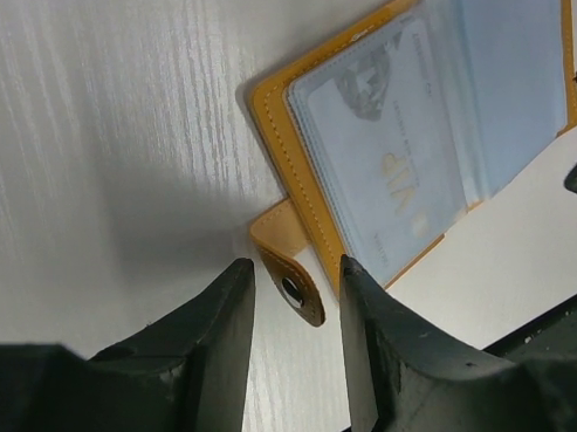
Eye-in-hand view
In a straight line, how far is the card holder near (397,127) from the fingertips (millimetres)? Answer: 63
